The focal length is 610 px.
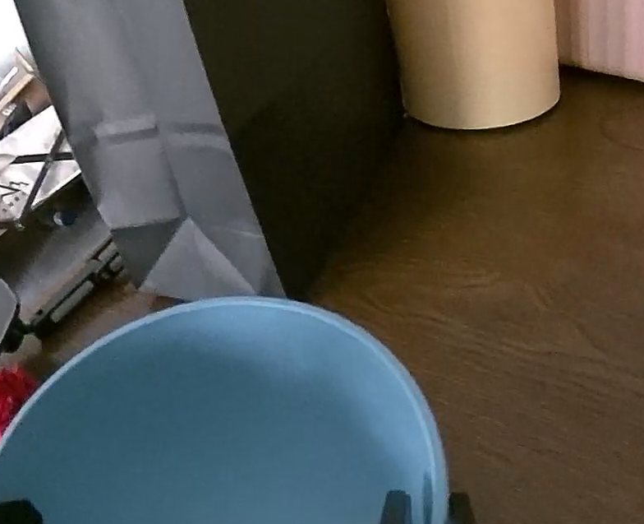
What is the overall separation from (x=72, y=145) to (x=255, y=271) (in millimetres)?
141

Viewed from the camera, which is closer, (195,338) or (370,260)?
(195,338)

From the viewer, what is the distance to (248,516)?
202 millimetres

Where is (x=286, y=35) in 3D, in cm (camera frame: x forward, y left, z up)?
(33.7, 2.4, 13.1)

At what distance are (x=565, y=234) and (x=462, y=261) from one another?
0.230 feet

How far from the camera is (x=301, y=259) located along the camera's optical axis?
0.38 m

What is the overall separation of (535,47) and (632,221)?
176 millimetres

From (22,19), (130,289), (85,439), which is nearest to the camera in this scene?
(85,439)

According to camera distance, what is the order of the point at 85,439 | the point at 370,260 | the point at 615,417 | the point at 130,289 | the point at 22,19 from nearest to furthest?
the point at 85,439 < the point at 615,417 < the point at 22,19 < the point at 370,260 < the point at 130,289

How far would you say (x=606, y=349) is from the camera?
0.29m

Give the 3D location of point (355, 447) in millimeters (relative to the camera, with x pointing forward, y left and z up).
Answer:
(185, -10, -58)

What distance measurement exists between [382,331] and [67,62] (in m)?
0.24

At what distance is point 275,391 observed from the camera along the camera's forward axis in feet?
0.64

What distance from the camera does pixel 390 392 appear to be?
0.516 feet

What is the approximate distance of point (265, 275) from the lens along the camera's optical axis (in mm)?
363

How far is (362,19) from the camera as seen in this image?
0.43 metres

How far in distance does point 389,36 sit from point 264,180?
224 millimetres

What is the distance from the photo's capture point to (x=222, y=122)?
0.29 meters

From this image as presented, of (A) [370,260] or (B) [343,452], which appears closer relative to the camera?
(B) [343,452]

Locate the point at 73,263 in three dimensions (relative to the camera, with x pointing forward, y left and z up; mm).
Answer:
(1984, 856, 20)

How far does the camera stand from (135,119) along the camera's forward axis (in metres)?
0.34

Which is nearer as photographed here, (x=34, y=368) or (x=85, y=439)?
(x=85, y=439)

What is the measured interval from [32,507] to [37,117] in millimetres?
1882
